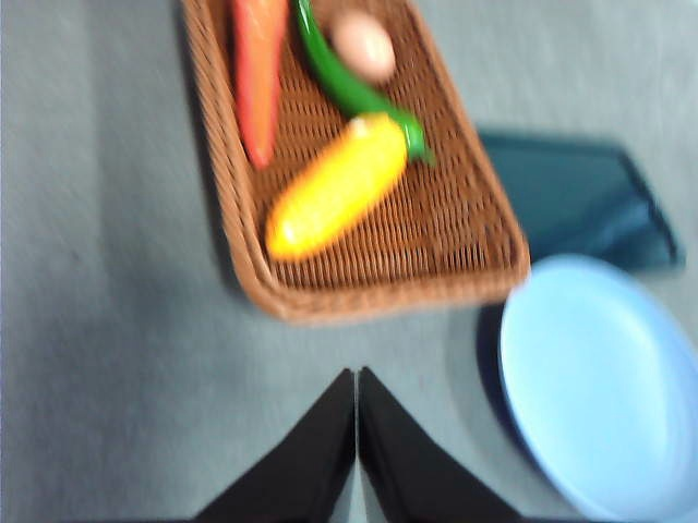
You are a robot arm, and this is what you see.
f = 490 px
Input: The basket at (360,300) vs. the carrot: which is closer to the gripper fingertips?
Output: the basket
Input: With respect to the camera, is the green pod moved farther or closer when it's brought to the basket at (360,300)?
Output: closer
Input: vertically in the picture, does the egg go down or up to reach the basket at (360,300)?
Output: down
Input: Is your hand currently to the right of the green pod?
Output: yes
